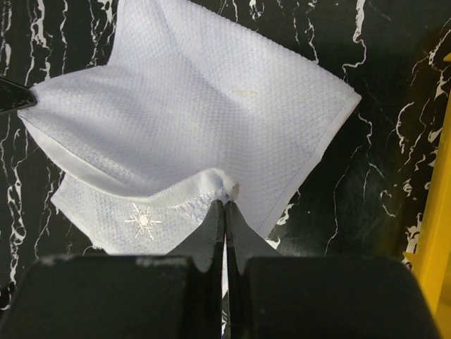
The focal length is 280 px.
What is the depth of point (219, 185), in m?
0.148
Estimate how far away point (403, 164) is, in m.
0.221
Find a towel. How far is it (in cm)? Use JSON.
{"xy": [199, 113], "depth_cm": 24.2}
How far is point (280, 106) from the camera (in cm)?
22.7
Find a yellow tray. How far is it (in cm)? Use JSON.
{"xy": [431, 261], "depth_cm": 16.9}
